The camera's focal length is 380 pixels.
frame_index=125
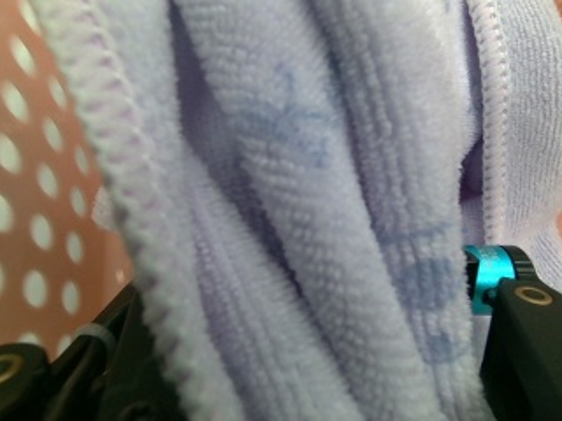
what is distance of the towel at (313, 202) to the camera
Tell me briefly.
Roughly 0.059 m.
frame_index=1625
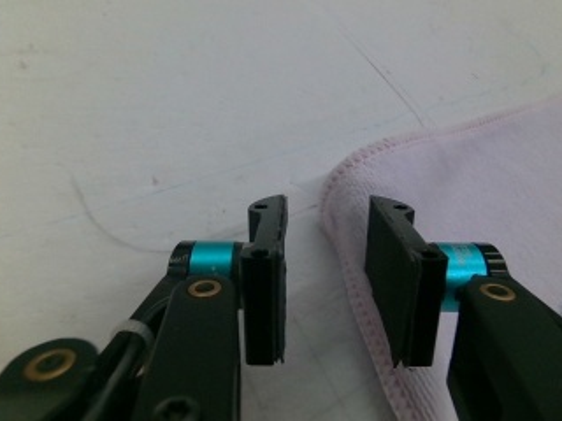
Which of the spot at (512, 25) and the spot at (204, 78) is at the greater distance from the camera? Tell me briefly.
I think the spot at (512, 25).
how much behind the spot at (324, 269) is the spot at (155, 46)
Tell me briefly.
My estimate is 0.050 m.
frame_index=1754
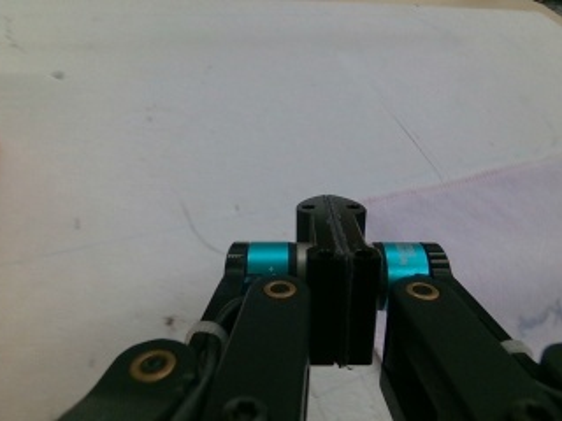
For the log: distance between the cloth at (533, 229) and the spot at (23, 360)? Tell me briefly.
Looks like 0.240 m.
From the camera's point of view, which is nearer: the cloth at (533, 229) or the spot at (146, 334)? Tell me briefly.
The spot at (146, 334).
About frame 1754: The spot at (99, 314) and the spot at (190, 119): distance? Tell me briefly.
approx 0.112 m
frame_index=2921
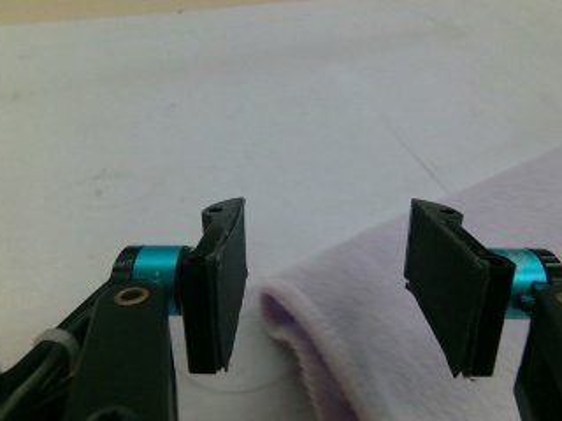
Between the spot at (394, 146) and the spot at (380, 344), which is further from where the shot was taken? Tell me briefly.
That's the spot at (394, 146).
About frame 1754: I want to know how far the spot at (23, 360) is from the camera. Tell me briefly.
The camera is 0.122 m from the spot at (23, 360).
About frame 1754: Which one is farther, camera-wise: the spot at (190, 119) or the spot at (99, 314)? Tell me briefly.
The spot at (190, 119), I'd say.
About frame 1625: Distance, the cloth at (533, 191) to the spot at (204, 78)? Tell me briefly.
About 0.151 m.
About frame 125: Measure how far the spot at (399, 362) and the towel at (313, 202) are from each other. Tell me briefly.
About 0.029 m.
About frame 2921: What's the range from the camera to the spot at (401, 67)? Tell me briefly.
Around 0.251 m.
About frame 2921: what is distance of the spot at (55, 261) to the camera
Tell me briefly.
0.135 m from the camera.
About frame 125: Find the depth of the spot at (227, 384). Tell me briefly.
Depth: 0.058 m.
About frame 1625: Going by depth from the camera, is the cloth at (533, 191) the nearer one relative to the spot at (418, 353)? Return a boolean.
False
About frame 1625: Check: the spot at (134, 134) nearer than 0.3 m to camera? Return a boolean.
True
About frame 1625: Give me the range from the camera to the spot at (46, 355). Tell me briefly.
It's roughly 0.056 m from the lens.
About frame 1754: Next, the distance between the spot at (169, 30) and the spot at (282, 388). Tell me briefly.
Somewhere around 0.263 m.
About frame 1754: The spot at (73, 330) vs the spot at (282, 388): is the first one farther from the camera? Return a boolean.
True
